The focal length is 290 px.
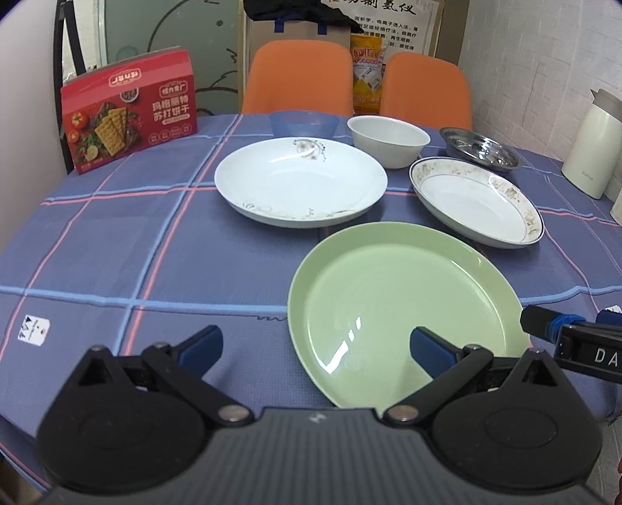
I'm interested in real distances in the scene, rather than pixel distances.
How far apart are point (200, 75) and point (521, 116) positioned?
1.487 metres

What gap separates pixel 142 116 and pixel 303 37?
91.4cm

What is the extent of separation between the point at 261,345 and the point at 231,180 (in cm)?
18.7

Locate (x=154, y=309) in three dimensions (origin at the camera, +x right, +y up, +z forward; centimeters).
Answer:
(-12.5, -3.8, 18.9)

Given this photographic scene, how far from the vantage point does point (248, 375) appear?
16.3 centimetres

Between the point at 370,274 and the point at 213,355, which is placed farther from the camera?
the point at 370,274

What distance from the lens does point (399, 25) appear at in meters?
1.014

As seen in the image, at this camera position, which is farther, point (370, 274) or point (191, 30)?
point (191, 30)

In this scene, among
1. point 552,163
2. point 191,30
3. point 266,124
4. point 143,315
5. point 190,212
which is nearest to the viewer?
point 143,315

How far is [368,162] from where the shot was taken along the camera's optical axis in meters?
0.322

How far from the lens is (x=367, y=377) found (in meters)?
0.168

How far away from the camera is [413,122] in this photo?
2.991 ft

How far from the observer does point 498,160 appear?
39.6 centimetres

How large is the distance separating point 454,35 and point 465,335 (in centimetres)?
154.4

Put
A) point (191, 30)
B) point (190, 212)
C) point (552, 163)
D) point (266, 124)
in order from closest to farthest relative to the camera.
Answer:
point (190, 212), point (266, 124), point (552, 163), point (191, 30)

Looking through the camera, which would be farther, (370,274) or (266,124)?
(266,124)

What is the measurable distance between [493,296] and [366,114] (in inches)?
47.70

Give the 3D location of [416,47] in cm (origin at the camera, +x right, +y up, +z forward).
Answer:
(47.4, 105.2, 110.0)

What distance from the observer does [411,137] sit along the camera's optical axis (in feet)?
1.280

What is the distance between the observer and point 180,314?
0.619 ft

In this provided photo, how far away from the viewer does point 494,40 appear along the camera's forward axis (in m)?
0.788

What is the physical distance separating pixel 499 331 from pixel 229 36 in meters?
1.560

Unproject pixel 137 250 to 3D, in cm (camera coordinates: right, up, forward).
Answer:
(-17.0, 0.7, 23.0)
